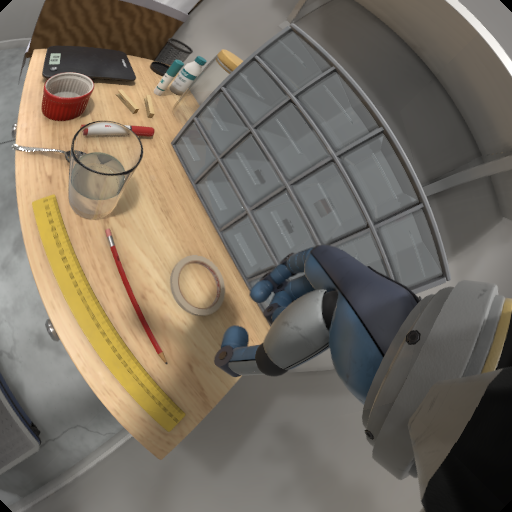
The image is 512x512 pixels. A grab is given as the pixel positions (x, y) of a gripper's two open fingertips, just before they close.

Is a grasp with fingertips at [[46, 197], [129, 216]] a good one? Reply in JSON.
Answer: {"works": false, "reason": "slips"}

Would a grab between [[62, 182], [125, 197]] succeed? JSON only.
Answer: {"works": true}

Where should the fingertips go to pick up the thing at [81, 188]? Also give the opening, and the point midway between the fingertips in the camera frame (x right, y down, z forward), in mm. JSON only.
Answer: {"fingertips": [[62, 182], [126, 197]], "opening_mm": 90, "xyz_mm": [-199, -81, 201]}

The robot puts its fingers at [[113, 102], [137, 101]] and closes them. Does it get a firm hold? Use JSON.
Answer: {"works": true}

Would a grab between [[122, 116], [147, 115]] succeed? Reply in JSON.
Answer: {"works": false, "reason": "misses"}

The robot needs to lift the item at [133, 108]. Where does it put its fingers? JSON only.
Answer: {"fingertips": [[117, 105], [135, 101]]}

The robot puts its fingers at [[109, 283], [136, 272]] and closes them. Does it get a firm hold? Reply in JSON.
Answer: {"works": true}

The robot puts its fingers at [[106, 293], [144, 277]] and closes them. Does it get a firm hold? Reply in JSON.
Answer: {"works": true}

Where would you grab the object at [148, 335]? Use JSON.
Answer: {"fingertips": [[116, 301], [142, 287]]}

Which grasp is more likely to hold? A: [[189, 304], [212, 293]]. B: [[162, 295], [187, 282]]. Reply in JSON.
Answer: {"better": "B", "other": "too_narrow"}

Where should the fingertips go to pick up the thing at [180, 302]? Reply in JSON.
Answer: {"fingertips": [[204, 298], [215, 320]]}

